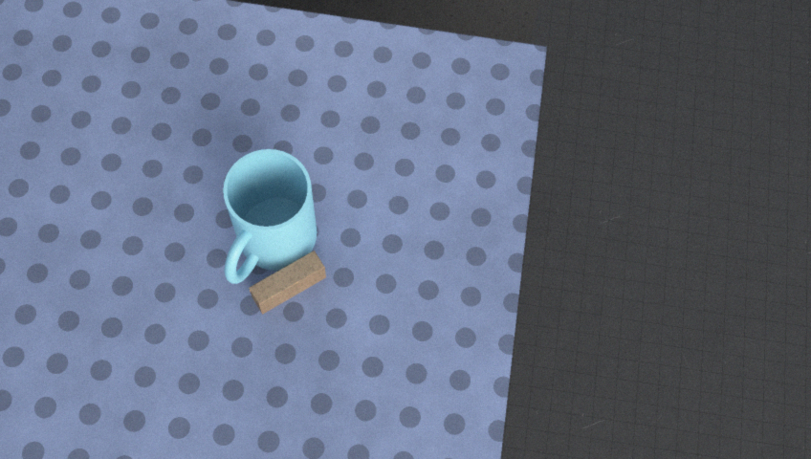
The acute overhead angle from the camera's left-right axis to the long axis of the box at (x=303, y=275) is 32 deg.
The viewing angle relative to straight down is 21 deg.
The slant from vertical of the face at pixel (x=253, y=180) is 0 deg.
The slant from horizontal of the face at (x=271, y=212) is 0 deg.
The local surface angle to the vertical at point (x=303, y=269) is 90 deg.
